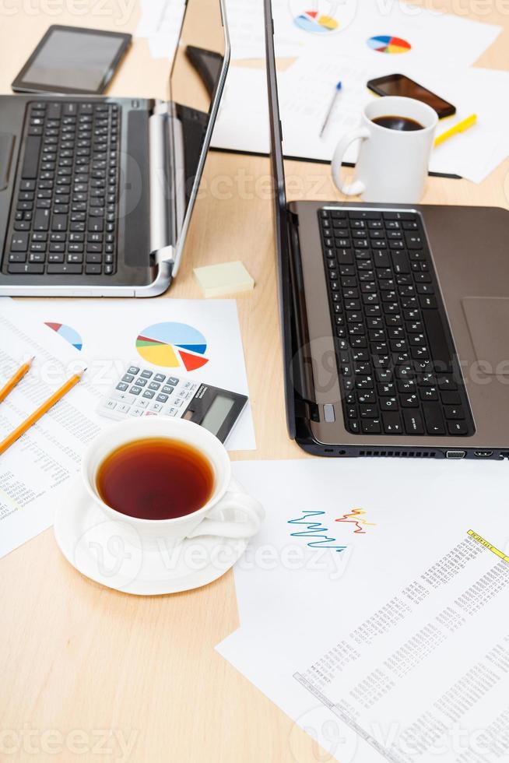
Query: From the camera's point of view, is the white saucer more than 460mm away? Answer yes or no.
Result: yes
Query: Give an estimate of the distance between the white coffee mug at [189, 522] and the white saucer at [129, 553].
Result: ~67mm
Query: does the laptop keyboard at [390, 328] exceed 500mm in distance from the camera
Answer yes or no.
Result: yes
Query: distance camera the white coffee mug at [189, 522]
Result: ~847mm
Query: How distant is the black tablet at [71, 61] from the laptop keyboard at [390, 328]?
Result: ~583mm
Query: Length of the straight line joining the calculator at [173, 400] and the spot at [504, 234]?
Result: ~422mm
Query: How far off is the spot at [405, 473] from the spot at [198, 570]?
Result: ~206mm
